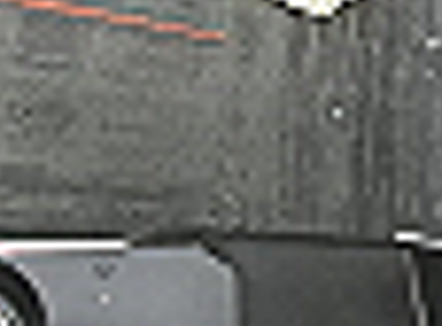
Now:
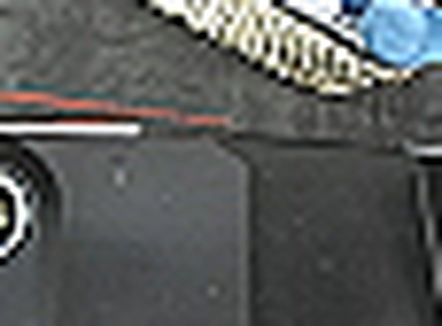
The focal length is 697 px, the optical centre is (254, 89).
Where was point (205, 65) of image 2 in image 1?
out of view
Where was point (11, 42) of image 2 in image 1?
out of view
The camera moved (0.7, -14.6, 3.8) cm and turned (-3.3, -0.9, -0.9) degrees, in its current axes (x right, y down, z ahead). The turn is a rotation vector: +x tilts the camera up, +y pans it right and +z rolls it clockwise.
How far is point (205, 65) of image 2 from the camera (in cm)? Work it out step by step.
Match in image 1: out of view, so can't triangulate
Depth: about 77.4 cm
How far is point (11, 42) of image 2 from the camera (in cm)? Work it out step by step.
Match in image 1: out of view, so can't triangulate
Depth: about 69.0 cm
